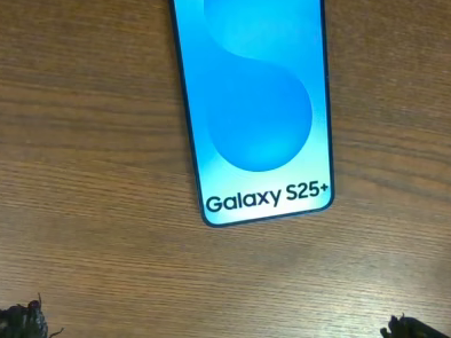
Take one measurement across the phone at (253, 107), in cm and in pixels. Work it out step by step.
True size ≈ 7.5 cm
Edges: (185, 112), (328, 103)
Size in the image = √((328 - 185)² + (112 - 103)²) = 143 px
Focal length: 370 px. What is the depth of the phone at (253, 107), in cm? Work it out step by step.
Distance = focal length × true size / size in the image = 370 × 7.5 / 143 = 19.4 cm
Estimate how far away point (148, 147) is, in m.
0.198
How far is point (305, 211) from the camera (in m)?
0.209
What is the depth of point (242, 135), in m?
0.195
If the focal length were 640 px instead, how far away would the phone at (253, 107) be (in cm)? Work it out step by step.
Distance = focal length × true size / size in the image = 640 × 7.5 / 143 = 33.6 cm
